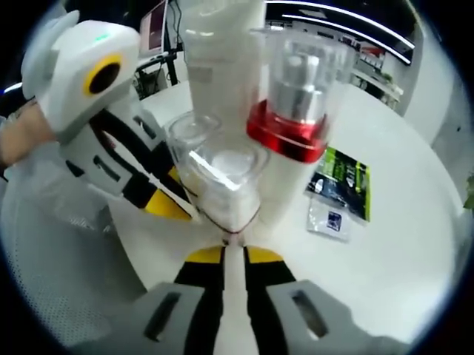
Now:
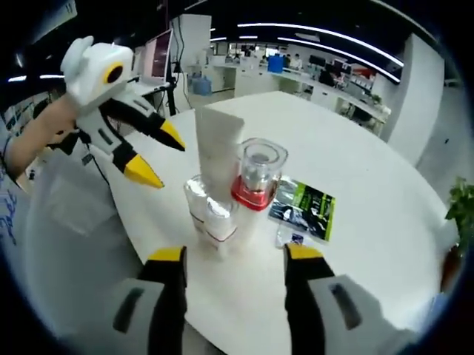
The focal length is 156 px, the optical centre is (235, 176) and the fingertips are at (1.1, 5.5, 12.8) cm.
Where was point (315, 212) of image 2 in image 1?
[351, 183]
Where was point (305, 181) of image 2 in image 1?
[334, 146]
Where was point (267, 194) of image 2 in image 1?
[317, 126]
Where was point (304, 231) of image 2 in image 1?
[341, 207]
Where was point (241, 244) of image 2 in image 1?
[262, 229]
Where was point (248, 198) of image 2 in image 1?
[287, 134]
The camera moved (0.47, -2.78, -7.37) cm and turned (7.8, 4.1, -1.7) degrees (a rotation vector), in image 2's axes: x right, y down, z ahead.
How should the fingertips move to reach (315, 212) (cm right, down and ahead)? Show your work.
Same point in image 1: (351, 183)
Lens distortion: too large to triangulate
Depth by eye ≈ 26.9 cm
Right of the camera ≈ 15.4 cm
Down from the camera ≈ 6.9 cm
Offset = (right, down, depth) - fingertips = (15.4, 6.9, 26.9) - (1.1, 5.5, 12.8) = (14.3, 1.4, 14.1) cm
Between the fingers? no
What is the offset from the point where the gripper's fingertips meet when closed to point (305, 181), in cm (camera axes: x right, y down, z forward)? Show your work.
Same point in image 1: (334, 146)
Lens distortion: too large to triangulate
Depth by eye ≈ 33.4 cm
Right of the camera ≈ 16.0 cm
Down from the camera ≈ 1.1 cm
Offset = (right, down, depth) - fingertips = (16.0, 1.1, 33.4) - (1.1, 5.5, 12.8) = (14.9, -4.4, 20.6) cm
Between the fingers? no
